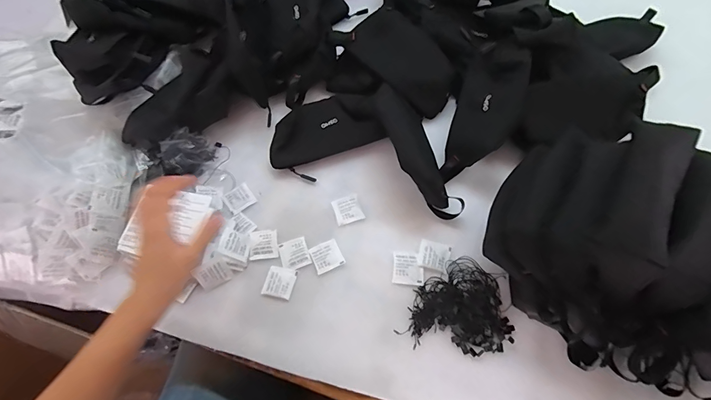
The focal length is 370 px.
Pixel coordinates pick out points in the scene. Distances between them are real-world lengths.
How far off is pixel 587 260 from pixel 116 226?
57.3cm

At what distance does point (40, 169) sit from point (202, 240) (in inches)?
11.52

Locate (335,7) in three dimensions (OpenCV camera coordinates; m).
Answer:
(-0.037, -0.363, 0.694)

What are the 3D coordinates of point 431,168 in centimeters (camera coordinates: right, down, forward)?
(10.8, -4.4, 52.1)

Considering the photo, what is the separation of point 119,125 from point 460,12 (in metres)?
0.59

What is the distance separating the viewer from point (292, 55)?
0.58m

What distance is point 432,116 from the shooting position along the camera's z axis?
59.7 cm

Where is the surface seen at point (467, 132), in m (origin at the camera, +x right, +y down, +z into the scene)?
(0.160, -0.097, 0.527)

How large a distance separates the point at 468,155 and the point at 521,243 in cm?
16.3

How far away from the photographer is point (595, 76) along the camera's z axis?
1.702 ft

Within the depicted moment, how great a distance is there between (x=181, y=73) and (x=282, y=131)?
22.8cm

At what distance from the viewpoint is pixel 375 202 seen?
531 mm

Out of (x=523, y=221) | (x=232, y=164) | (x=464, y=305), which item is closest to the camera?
(x=523, y=221)

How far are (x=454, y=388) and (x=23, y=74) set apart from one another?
80.3cm

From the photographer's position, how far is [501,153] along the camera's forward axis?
551mm

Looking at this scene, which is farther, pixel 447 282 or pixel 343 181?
pixel 343 181

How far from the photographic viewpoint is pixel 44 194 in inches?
19.36

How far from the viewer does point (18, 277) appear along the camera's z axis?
0.49 metres

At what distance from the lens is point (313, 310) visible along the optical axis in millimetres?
471

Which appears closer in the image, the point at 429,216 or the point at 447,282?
the point at 447,282

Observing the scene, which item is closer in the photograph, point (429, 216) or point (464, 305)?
point (464, 305)

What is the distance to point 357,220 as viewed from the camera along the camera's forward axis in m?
0.52

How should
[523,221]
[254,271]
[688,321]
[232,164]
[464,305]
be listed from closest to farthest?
[688,321] → [523,221] → [464,305] → [254,271] → [232,164]
